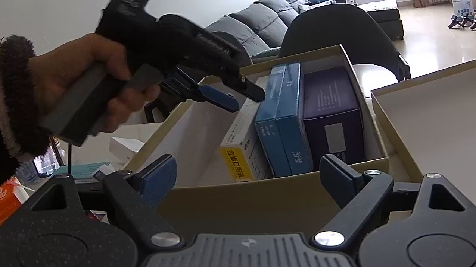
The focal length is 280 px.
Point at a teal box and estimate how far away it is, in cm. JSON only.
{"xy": [290, 110], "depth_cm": 29.6}
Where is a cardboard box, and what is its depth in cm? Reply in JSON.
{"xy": [445, 124], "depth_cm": 31.9}
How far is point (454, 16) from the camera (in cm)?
250.5
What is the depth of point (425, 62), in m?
2.112
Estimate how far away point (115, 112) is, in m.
0.221
